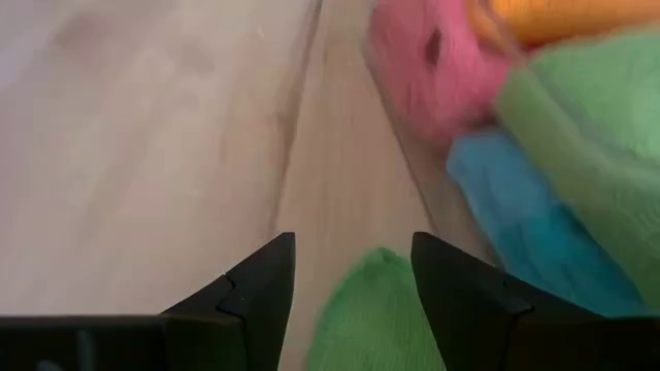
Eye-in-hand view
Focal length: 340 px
**Checking: how far is the spot at (35, 239) from my camera right now? A rough figure will do.**
Around 124mm

**Camera-to-spot at (40, 90) range? A rough figure will do.**
Around 161mm

**In three-dimensional space, how far apart are the spot at (317, 104) and the spot at (69, 280)? A rough figure will do.**
Around 135mm

**How far are the spot at (35, 239) and the spot at (413, 49) from each other? A rough figure will do.**
Around 172mm

**Which object lies further away from the lens, the spot at (317, 104) or the spot at (413, 49)?**
The spot at (317, 104)

**Depth to the spot at (69, 280), please. A rough figure will do.**
Around 118mm

